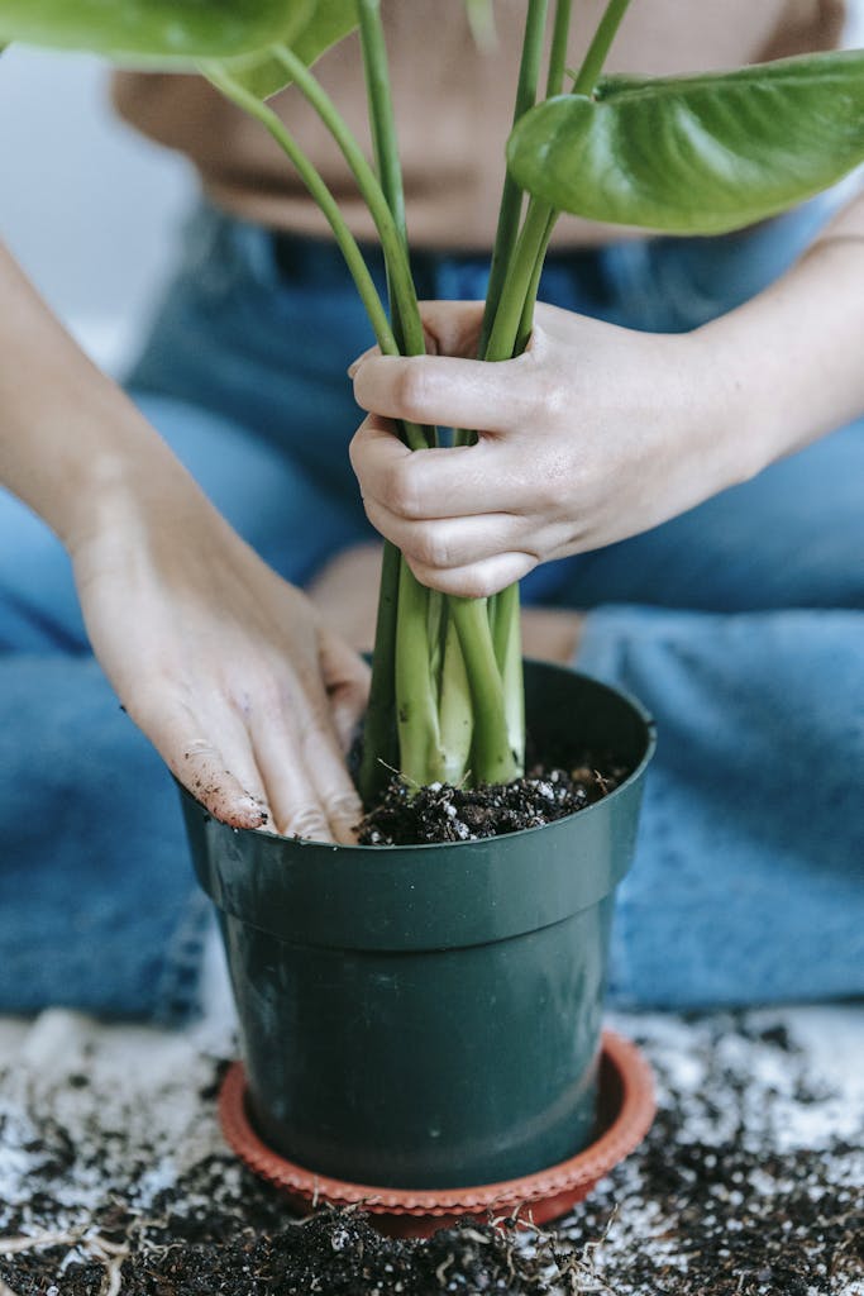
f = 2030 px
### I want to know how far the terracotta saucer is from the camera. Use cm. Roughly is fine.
About 63 centimeters.

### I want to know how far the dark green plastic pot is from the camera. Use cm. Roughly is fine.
About 61 centimeters.

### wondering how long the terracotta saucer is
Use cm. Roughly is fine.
About 13 centimeters.

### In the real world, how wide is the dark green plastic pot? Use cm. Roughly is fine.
About 16 centimeters.

